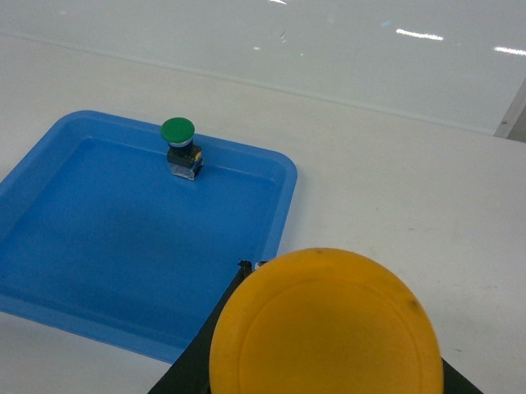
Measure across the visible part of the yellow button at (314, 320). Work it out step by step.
Actual size ≈ 4.3 cm
Opposite edges: (218, 320), (429, 320)
Size in pixels = 429 - 218 = 211 px
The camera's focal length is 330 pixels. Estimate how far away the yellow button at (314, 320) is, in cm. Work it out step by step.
Distance = focal length * actual size / size in pixels = 330 * 4.3 / 211 = 6.7 cm
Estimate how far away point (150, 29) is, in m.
0.542
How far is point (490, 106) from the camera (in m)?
0.495
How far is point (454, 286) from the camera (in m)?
0.363
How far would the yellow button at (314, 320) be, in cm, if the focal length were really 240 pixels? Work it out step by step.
Distance = focal length * actual size / size in pixels = 240 * 4.3 / 211 = 4.9 cm
